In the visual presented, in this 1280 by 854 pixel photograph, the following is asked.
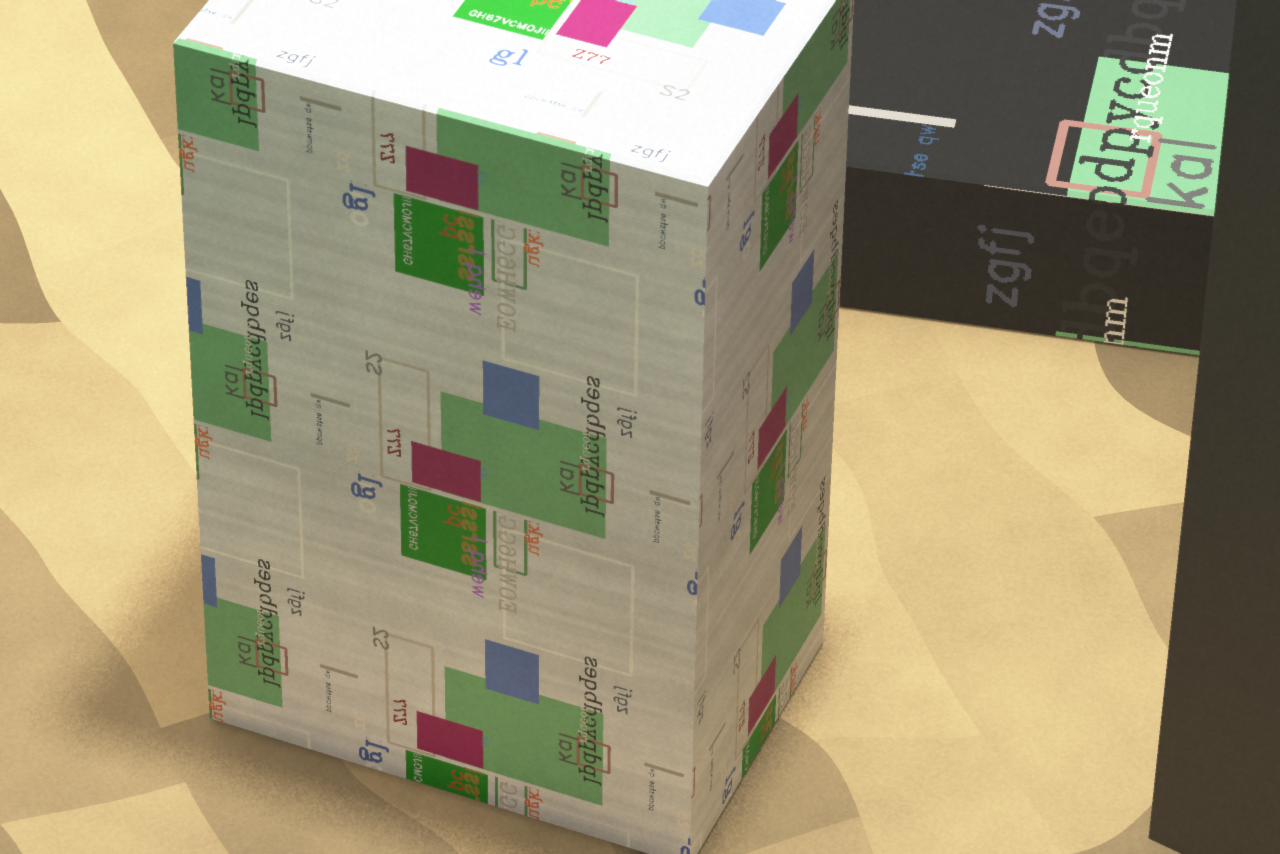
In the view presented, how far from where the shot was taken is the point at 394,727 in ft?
3.096

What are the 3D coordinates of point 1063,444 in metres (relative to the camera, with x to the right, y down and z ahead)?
(0.083, 0.003, 1.026)

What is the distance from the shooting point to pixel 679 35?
866 mm

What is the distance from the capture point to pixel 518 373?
878mm

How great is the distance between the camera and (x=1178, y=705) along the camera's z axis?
0.919 metres

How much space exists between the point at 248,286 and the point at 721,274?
87 millimetres

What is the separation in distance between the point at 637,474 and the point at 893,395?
0.539 feet

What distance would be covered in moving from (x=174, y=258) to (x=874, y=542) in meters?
0.163

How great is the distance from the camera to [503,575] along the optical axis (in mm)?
909

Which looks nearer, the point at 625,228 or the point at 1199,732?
the point at 625,228

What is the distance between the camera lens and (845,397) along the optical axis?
103.6cm

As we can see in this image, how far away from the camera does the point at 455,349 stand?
881 mm

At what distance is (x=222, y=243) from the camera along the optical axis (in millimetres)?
888

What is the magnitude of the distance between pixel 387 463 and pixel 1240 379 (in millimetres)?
148

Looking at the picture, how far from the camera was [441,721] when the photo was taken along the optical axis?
93.8cm

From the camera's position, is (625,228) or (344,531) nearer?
(625,228)

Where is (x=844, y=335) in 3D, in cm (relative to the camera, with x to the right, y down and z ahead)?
(4.1, -1.8, 105.1)

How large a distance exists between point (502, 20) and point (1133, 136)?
0.211 m

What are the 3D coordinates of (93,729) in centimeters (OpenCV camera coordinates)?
(-10.0, 5.5, 96.1)

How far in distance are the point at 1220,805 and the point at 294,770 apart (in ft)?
0.548
